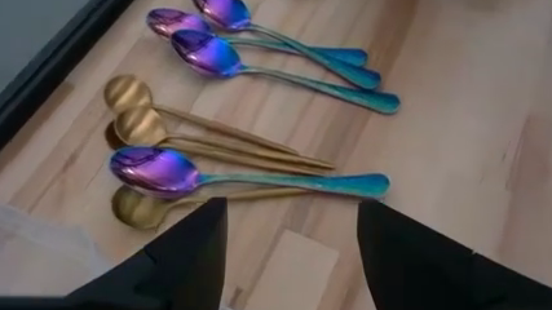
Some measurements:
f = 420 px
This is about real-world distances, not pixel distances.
Could you work out the distance between pixel (382, 171) and pixel (365, 176)?
1.8 centimetres
Estimate how far from the lens pixel (456, 47) is.
A. 67.7 centimetres
B. 37.5 centimetres
C. 122.2 centimetres
B
At what distance from the camera does pixel (382, 171) appear?
A. 60.9 centimetres
B. 31.9 centimetres
B
Give the depth of pixel (365, 176) relative to the camera.
A. 30.9 centimetres
B. 3.4 centimetres
C. 7.1 centimetres
D. 14.8 centimetres
A
Please tell me the depth of pixel (137, 225) as seen from the camera.
A. 29.5 centimetres
B. 48.5 centimetres
C. 18.0 centimetres
D. 79.5 centimetres
A
Pixel (137, 225) to pixel (9, 40), how far?
A. 272.3 centimetres
B. 177.6 centimetres
B
